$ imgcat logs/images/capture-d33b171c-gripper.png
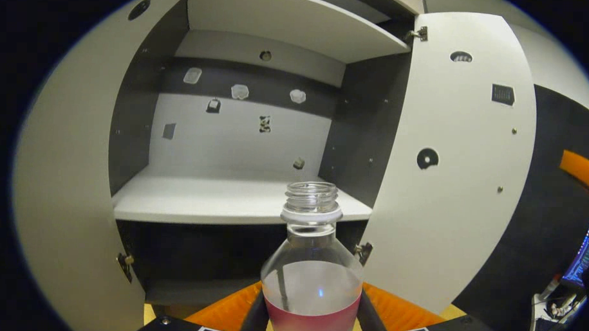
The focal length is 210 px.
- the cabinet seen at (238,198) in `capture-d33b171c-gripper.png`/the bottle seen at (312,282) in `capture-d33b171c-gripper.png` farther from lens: the cabinet
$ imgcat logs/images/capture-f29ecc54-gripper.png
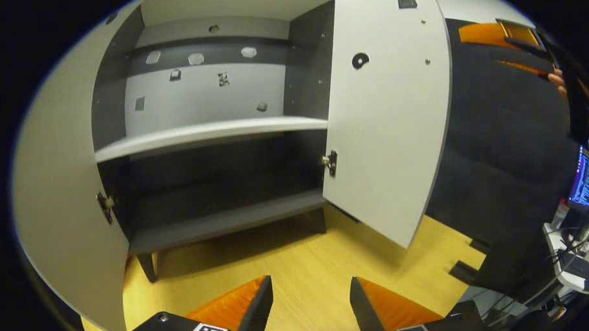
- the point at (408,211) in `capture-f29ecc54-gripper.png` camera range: 25 cm
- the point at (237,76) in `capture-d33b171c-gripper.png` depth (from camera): 47 cm
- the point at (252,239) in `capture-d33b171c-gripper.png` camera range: 47 cm
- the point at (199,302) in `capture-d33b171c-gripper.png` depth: 24 cm
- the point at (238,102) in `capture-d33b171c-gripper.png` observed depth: 50 cm
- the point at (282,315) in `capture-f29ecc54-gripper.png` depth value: 24 cm
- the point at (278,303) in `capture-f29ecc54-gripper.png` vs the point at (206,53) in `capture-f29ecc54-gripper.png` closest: the point at (278,303) in `capture-f29ecc54-gripper.png`
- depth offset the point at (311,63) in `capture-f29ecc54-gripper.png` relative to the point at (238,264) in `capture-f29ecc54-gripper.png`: 11 cm
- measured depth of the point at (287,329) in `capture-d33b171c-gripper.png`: 8 cm
